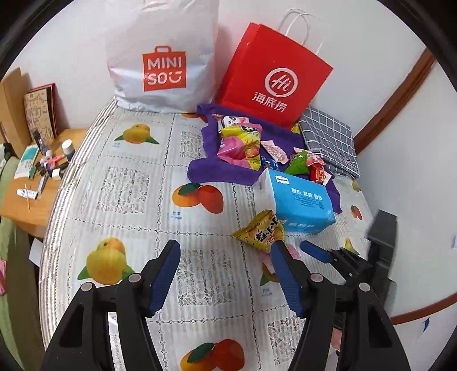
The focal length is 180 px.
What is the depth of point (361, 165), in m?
0.658
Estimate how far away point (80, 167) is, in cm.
21.7
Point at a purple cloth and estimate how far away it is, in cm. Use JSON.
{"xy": [210, 169], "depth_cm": 27.9}
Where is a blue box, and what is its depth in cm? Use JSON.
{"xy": [300, 202], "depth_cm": 26.6}
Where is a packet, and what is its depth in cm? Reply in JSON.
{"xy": [264, 229], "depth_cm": 23.4}
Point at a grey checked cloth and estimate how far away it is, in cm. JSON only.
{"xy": [327, 137], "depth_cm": 51.9}
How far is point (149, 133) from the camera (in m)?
0.309
